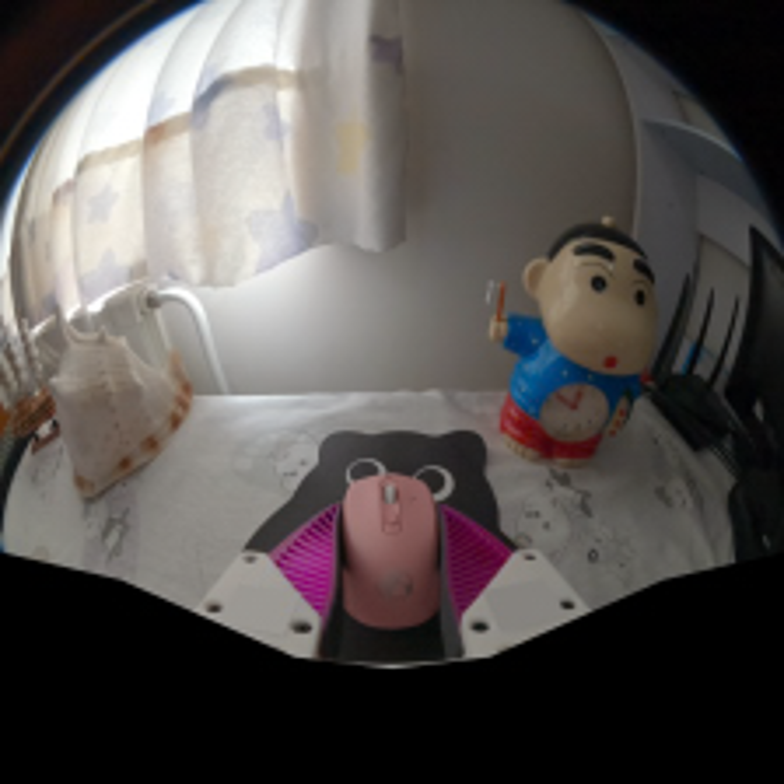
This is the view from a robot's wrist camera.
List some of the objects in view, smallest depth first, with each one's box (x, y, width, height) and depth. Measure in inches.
cartoon boy figurine clock: [490, 217, 168, 249], 8.5 in
black mouse pad: [245, 430, 259, 123], 10.4 in

